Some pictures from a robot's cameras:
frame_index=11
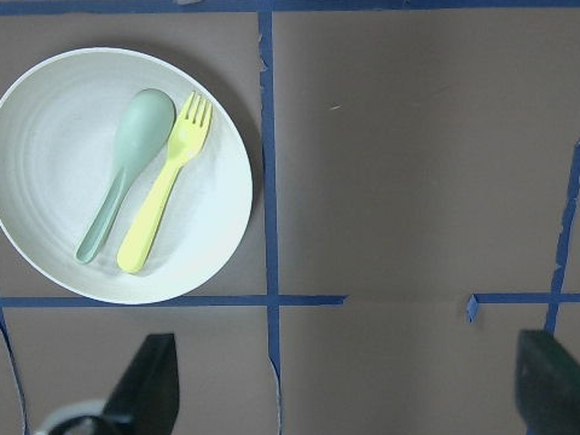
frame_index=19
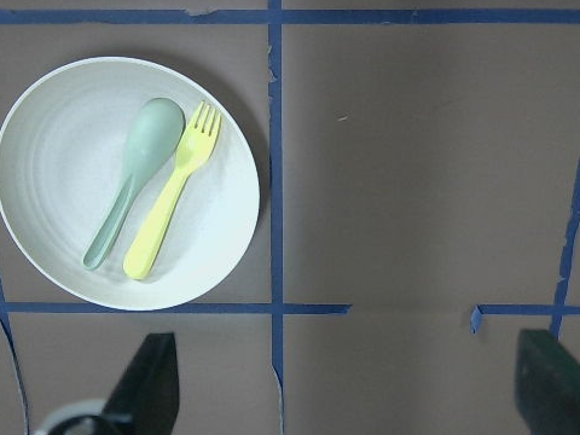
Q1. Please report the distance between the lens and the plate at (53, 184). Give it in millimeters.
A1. ~445 mm

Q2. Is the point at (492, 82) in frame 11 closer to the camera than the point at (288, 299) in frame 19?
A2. Yes

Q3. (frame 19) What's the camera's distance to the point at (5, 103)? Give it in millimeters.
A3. ~432 mm

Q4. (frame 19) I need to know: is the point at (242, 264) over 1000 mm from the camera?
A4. No

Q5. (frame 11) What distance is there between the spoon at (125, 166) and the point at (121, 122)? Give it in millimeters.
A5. ~32 mm

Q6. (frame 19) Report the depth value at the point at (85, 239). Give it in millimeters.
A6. ~462 mm

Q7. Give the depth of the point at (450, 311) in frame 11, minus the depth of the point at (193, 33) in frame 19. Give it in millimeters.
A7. 73 mm

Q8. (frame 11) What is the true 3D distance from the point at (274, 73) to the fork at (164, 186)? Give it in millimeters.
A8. ~119 mm

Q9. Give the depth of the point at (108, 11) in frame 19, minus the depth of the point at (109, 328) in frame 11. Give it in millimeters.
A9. -94 mm

